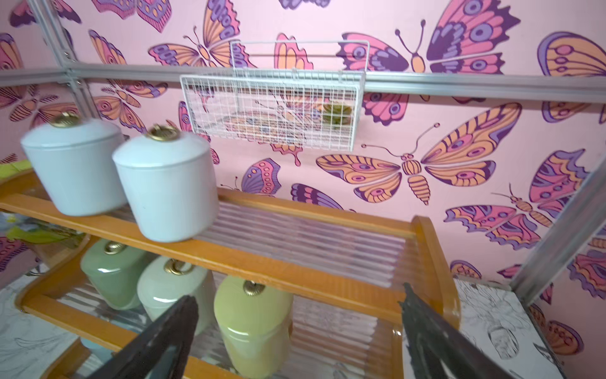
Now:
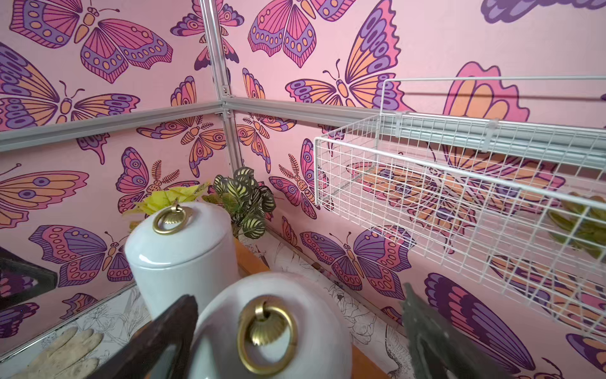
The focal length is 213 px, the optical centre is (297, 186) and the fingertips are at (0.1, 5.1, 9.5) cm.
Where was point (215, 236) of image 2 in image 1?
[106, 131]
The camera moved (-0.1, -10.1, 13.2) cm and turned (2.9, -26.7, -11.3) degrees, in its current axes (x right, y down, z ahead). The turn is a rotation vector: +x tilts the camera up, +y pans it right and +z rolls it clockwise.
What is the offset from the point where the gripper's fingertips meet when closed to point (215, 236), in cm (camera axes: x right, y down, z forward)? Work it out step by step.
Same point in image 1: (106, 131)
Lens distortion: small, but non-square pixels can throw off triangulation
Depth by eye ≈ 16.0 cm
Right of the camera ≈ -6.2 cm
Down from the camera ≈ 3.5 cm
Offset = (right, down, depth) - fingertips = (-6.2, 3.5, 16.0) - (0.1, 5.1, 9.5) = (-6.3, -1.6, 6.5) cm
If I closed now, would that point be between the fingertips? no
